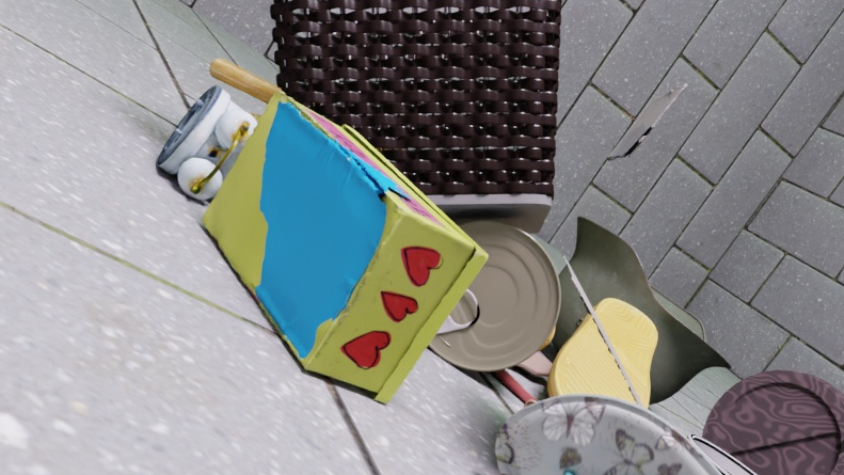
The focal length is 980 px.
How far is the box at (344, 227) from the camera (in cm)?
66.3
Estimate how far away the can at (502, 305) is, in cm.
85.9
